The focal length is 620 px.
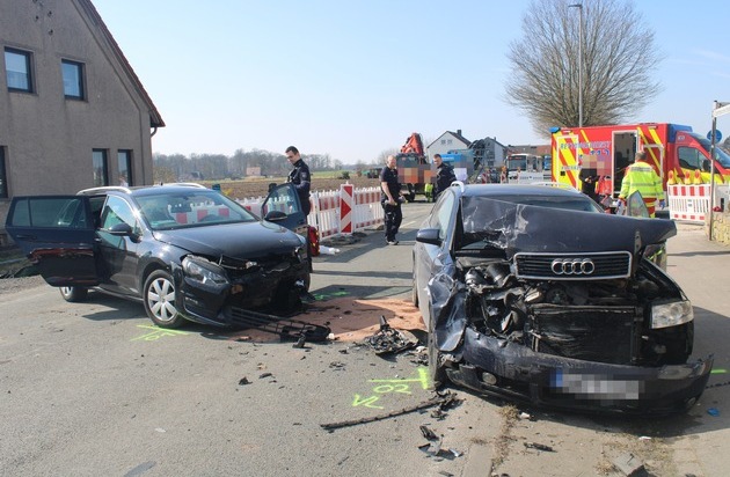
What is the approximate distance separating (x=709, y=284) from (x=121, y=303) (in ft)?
26.1

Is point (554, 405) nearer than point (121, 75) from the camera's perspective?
Yes

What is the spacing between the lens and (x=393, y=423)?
13.8 ft

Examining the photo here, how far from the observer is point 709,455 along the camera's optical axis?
3609mm

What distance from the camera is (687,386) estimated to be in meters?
3.88

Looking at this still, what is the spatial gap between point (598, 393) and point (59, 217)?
6.76 metres

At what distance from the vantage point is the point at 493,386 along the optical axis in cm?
418

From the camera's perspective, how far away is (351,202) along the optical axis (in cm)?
1642

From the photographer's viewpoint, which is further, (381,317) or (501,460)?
(381,317)

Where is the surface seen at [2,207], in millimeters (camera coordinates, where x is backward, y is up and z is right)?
(-17156, 848, -9996)

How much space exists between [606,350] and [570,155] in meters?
16.8

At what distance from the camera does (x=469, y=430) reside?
4.05 m

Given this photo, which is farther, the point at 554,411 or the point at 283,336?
the point at 283,336

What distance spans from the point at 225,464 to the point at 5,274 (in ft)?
31.1

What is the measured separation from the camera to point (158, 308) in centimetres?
681

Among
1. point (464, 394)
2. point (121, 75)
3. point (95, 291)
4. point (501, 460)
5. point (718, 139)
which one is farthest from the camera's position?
point (121, 75)

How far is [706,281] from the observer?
860cm

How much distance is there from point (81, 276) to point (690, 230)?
45.5 ft

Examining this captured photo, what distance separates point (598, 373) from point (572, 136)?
17058 mm

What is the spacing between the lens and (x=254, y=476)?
11.5 feet

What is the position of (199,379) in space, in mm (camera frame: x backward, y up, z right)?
(-5215, -1181, -1386)

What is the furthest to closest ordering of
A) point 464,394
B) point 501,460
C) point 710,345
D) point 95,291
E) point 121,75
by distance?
point 121,75
point 95,291
point 710,345
point 464,394
point 501,460

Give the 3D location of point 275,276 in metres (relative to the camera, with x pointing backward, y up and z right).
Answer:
(-6.64, -0.40, -0.96)
